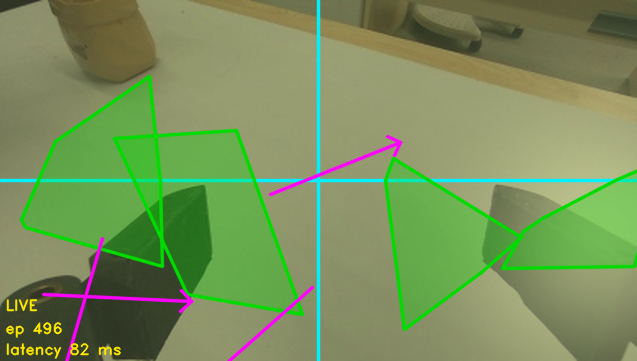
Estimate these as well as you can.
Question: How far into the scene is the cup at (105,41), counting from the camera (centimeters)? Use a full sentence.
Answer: In camera coordinates, the cup at (105,41) has a depth of 30.3 centimetres.

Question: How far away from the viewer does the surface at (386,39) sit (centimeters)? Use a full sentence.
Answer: The picture puts the surface at (386,39) at a depth of 45.2 centimetres.

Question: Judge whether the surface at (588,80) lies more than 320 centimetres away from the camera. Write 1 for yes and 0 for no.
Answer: 0

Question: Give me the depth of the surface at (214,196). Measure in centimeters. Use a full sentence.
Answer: The surface at (214,196) sits 23.4 centimetres from the camera.

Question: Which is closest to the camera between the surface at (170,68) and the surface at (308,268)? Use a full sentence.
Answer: Comparing the surface at (170,68) with the surface at (308,268), the nearer to the camera is the surface at (308,268).

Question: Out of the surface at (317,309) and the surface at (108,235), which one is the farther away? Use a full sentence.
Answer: In this photo, of the surface at (317,309) and the surface at (108,235), the more distant one is the surface at (108,235).

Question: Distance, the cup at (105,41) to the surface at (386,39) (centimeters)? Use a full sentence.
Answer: The Euclidean distance from the cup at (105,41) to the surface at (386,39) measures 33.6 centimetres.

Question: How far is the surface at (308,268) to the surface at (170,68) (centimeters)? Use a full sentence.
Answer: Taking depth into account, the surface at (308,268) and the surface at (170,68) are 28.3 centimetres apart.

